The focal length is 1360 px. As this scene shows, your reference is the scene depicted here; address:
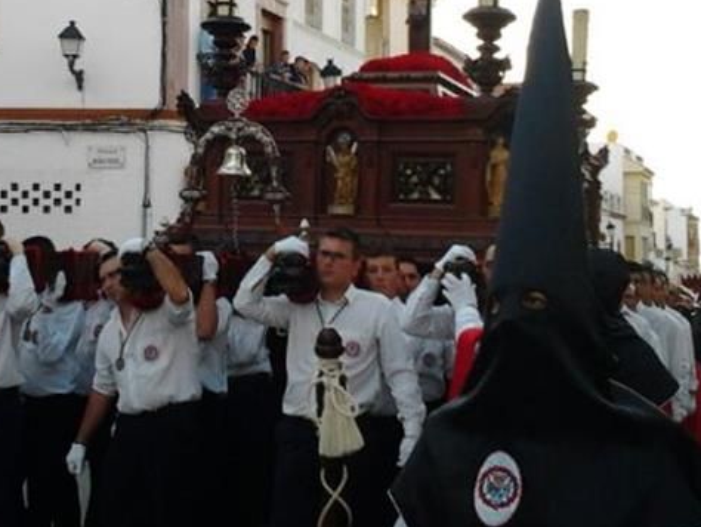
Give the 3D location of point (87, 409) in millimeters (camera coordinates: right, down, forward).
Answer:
(-1394, 771, 7242)

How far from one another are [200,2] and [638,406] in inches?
746

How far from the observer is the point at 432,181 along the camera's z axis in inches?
325

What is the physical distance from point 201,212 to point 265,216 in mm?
464

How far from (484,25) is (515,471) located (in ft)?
18.6

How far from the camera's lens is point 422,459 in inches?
123

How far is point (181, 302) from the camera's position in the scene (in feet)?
21.6

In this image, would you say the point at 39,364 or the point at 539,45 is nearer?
the point at 539,45

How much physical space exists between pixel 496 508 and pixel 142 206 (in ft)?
57.8

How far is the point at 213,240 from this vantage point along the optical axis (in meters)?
8.65

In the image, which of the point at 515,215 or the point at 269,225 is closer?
the point at 515,215

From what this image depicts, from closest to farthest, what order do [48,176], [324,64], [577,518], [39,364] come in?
[577,518] → [39,364] → [48,176] → [324,64]

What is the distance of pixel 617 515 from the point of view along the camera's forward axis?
2873mm

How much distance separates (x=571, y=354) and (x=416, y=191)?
5.44 metres

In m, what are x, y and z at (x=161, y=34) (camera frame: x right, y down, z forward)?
(-2.87, -3.48, 20.47)

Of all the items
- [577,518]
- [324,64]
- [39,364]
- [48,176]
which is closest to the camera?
[577,518]

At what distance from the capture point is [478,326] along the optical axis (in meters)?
5.96

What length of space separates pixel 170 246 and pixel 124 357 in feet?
1.97

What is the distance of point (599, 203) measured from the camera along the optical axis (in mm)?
10836

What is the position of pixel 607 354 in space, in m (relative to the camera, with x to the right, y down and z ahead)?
(0.55, 0.19, 2.98)

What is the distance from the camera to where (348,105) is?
8304 mm

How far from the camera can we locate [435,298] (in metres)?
6.87

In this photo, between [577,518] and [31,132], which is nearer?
[577,518]
